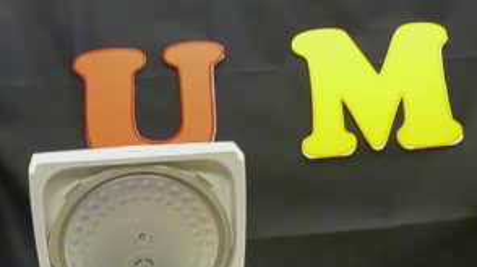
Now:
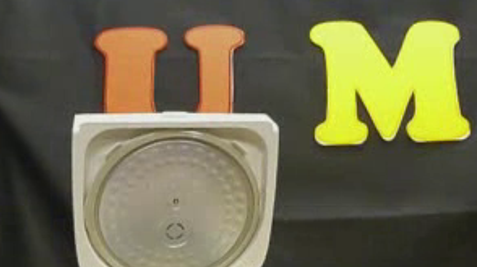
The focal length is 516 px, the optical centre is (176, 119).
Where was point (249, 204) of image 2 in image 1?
[219, 235]
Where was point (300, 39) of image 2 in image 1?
[282, 50]
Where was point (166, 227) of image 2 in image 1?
[134, 262]
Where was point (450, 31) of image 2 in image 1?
[437, 32]
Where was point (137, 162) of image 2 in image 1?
[98, 200]
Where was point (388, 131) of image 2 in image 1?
[378, 140]
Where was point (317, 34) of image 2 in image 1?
[299, 44]
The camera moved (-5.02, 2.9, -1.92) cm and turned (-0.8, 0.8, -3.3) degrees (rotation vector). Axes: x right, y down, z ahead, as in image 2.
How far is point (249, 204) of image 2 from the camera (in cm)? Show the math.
In image 1: (219, 235)
Lens distortion: too large to triangulate
Estimated depth ≈ 56.8 cm
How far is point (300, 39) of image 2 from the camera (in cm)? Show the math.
In image 1: (282, 50)
Lens distortion: too large to triangulate
Estimated depth ≈ 106.4 cm
